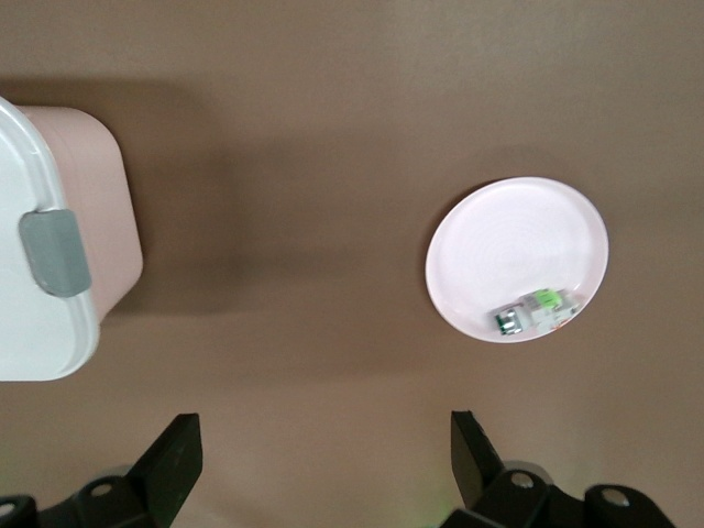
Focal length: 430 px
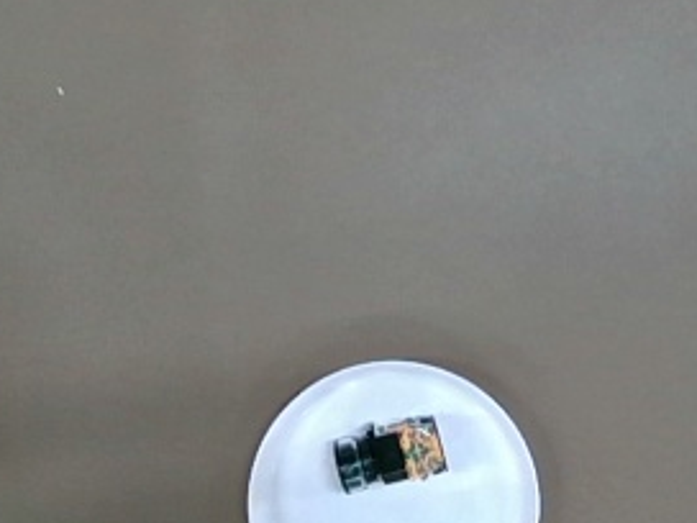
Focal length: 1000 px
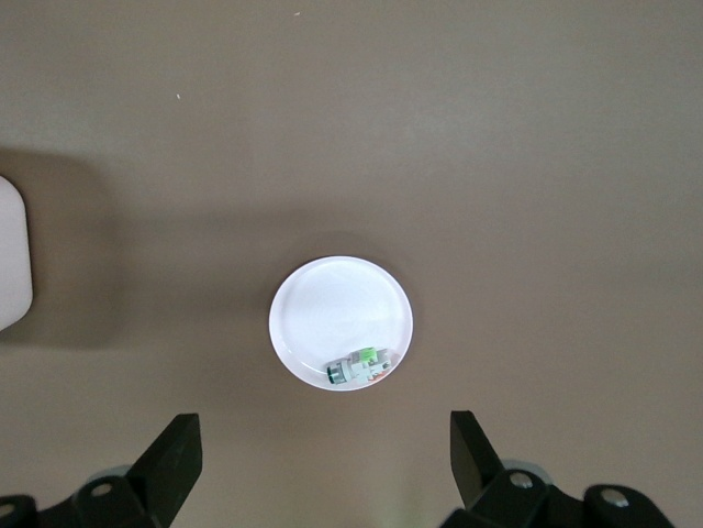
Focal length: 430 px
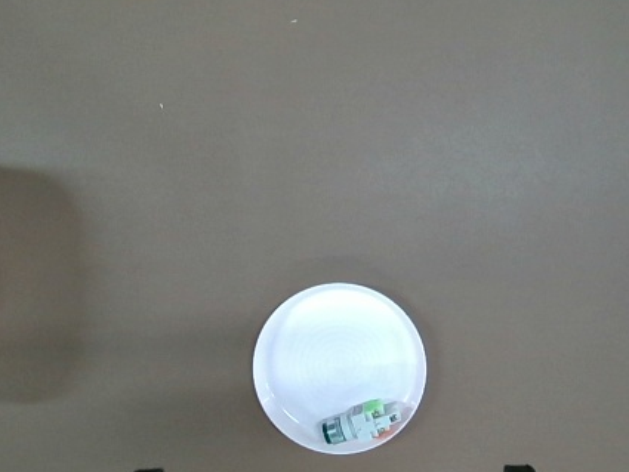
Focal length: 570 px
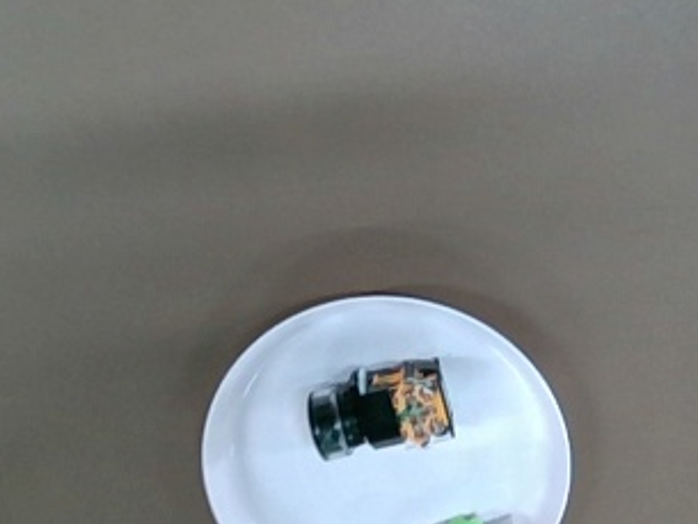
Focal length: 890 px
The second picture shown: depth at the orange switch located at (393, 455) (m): 0.613
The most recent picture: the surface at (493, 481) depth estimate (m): 0.448
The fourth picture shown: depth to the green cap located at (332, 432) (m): 0.592
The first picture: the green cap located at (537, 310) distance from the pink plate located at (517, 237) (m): 0.079
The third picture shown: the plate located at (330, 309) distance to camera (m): 0.557
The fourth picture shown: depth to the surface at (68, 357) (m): 0.654
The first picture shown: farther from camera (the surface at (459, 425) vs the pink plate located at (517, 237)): pink plate located at (517, 237)
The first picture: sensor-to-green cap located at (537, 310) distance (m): 0.439
